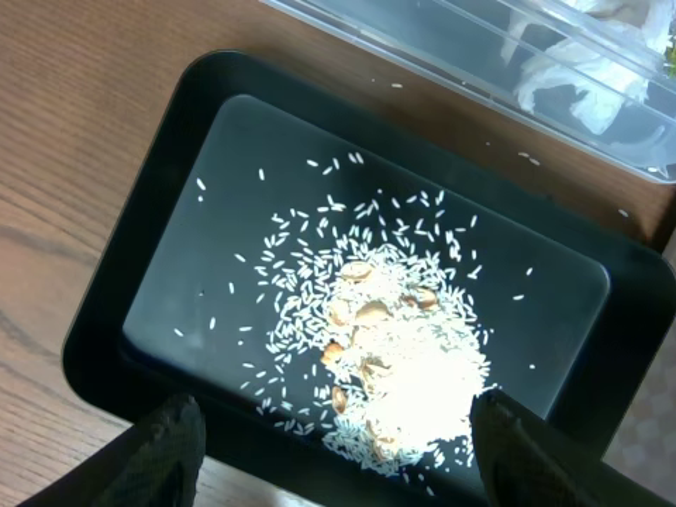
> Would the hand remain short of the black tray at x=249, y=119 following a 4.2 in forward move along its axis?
yes
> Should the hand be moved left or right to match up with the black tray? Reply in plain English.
The answer is left.
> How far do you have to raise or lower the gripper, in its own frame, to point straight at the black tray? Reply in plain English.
1.1 in up.
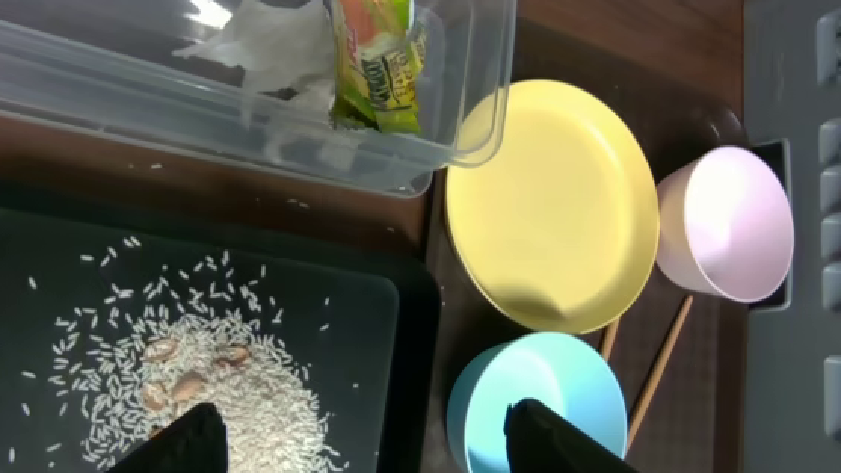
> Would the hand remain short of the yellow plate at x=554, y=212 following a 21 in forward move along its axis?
no
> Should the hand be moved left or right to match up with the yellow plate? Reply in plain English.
The answer is right.
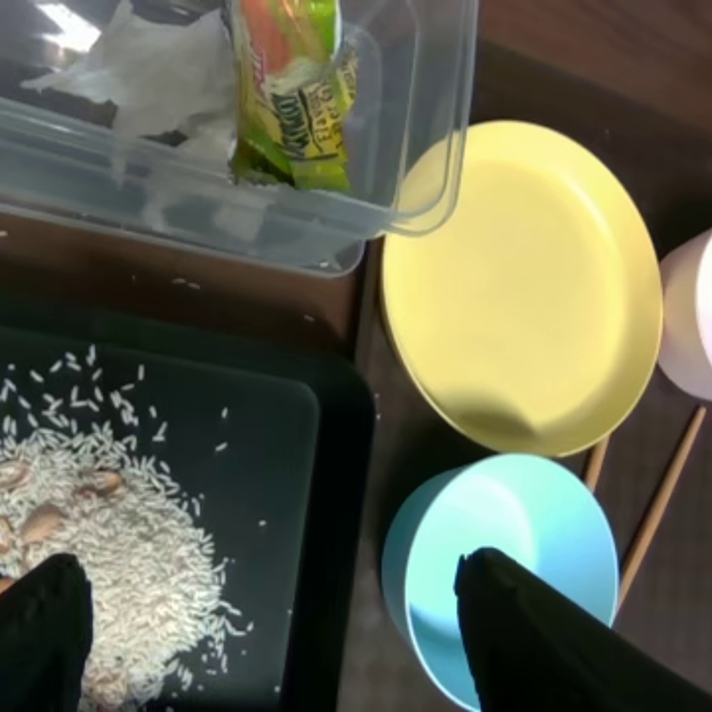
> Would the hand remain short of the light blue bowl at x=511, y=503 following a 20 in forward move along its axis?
no
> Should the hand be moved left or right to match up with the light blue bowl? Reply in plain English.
The answer is right.
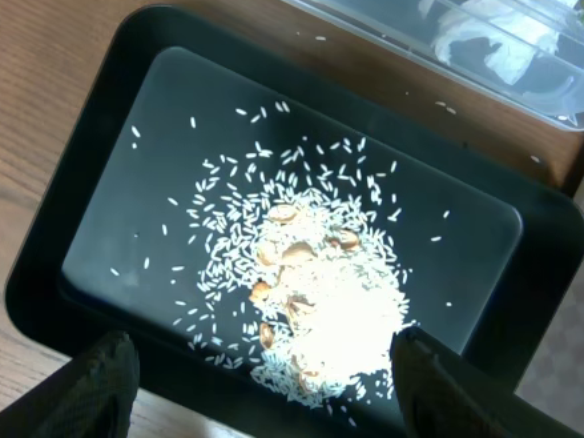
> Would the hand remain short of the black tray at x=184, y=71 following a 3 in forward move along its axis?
yes
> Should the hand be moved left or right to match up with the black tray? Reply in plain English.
The answer is left.
